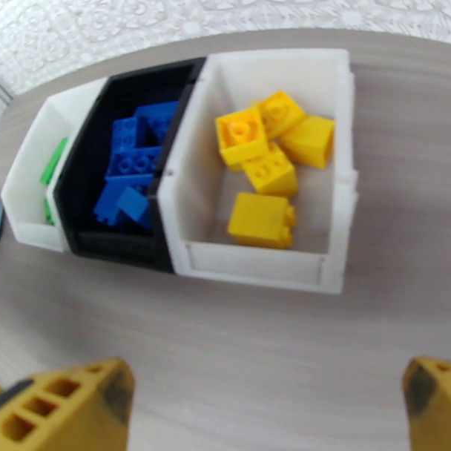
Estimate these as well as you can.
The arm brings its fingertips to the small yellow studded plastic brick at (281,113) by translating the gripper 0.2 inches right, 2.2 inches up and 7.8 inches forward.
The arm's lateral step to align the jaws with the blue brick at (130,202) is 4.5 inches left.
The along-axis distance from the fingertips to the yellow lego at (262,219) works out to 5.6 inches.
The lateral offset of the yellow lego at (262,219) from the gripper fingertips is 0.4 inches left.
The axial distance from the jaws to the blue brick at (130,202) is 6.1 inches.
